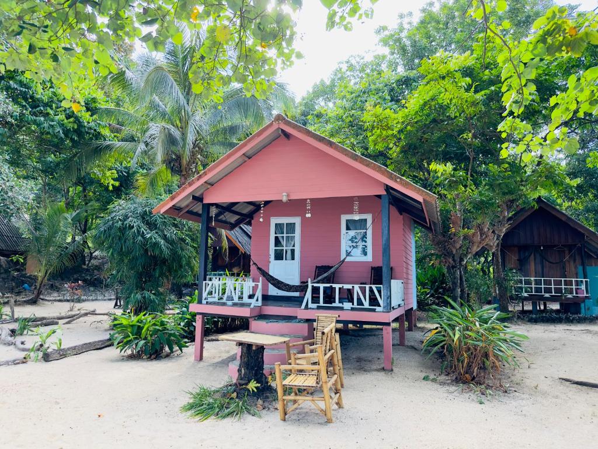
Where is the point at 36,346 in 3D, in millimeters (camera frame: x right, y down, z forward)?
(-5950, 2760, 8641)

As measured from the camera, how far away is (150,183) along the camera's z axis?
1422 centimetres

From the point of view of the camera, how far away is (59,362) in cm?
781

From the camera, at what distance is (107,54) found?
317 centimetres

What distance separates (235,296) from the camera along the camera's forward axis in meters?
8.37

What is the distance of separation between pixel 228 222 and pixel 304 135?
13.8 feet

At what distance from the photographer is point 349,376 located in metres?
6.72

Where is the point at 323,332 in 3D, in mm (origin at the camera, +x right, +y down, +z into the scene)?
(321, 1395, 4934)

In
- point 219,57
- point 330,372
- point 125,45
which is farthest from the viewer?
point 125,45

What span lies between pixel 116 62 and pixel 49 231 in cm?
777

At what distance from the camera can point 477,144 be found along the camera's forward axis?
10234 millimetres

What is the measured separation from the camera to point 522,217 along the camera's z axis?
48.4 ft

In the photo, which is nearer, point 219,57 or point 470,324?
point 219,57

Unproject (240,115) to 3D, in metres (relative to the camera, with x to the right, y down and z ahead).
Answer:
(-2.10, -3.90, 13.65)

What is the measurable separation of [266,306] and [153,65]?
32.4 feet

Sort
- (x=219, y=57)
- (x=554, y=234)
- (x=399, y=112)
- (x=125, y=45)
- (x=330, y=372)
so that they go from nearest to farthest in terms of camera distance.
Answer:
(x=219, y=57)
(x=330, y=372)
(x=399, y=112)
(x=554, y=234)
(x=125, y=45)

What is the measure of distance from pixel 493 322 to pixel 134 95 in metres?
12.4

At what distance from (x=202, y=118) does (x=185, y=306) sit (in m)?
7.02

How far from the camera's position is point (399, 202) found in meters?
9.51

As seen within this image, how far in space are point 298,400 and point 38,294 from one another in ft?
55.1

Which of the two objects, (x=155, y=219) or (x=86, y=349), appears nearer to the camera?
(x=86, y=349)

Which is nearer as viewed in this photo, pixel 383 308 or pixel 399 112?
pixel 383 308

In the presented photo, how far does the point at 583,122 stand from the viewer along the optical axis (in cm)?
1012
